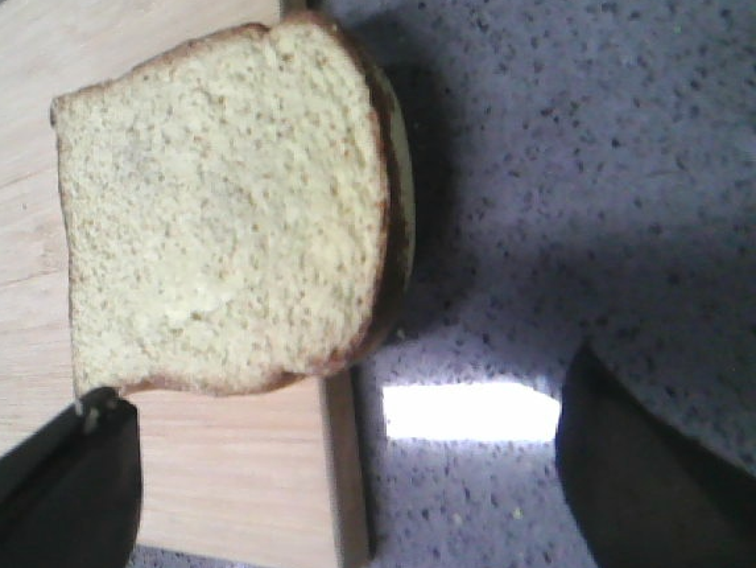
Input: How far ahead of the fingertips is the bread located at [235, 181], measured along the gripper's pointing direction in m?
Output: Still 0.097 m.
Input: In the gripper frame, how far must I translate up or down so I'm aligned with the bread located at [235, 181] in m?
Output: 0.021 m up in the tool frame.
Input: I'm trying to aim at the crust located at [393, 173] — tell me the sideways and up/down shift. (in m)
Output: You'd go 0.013 m right and 0.030 m up.
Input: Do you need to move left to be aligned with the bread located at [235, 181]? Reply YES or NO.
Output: YES
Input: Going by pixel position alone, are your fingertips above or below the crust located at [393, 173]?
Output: In the image, the fingertips are below the crust located at [393, 173].
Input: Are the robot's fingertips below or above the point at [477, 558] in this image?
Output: In the image, the robot's fingertips are above the point at [477, 558].
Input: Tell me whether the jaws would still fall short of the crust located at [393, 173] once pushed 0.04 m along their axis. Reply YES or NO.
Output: YES
